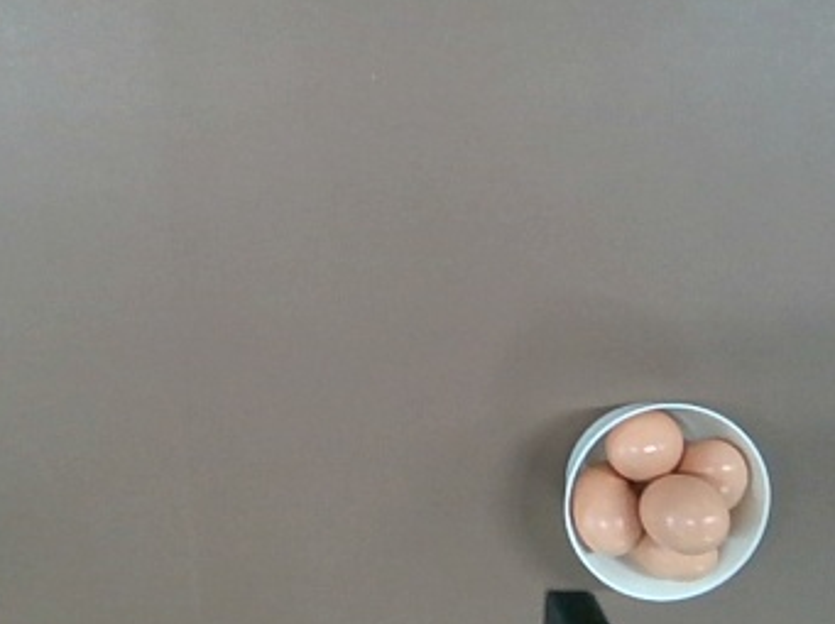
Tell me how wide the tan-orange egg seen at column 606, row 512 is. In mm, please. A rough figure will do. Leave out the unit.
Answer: 36
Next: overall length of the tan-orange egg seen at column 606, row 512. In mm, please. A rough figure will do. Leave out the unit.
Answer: 50
